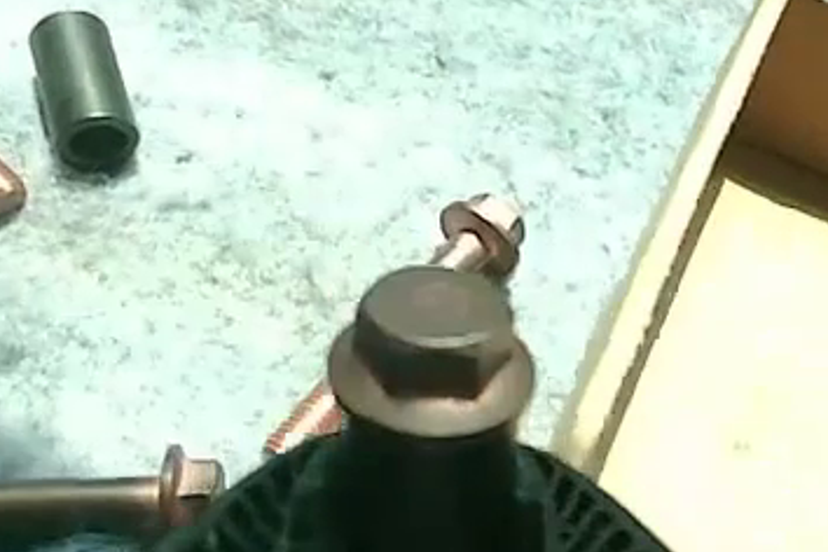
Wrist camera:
How wide is the dark cylindrical metal sleeve at (83, 90), for grasping purposes (centimeters)? 1.8
Give an estimate of the overall length of the dark cylindrical metal sleeve at (83, 90). Measure in centimeters. 3.8
Tell me the distance from the viewpoint to the dark cylindrical metal sleeve at (83, 90). Measure in centimeters. 23.2
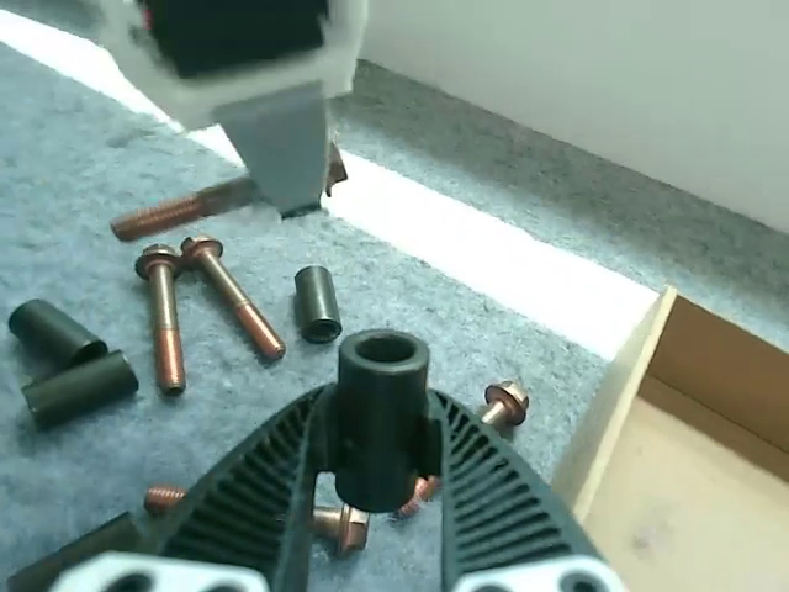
Tell me the distance from the viewpoint to the copper-coloured hex-head bolt at (201, 252). Measure in centimeters. 26.0
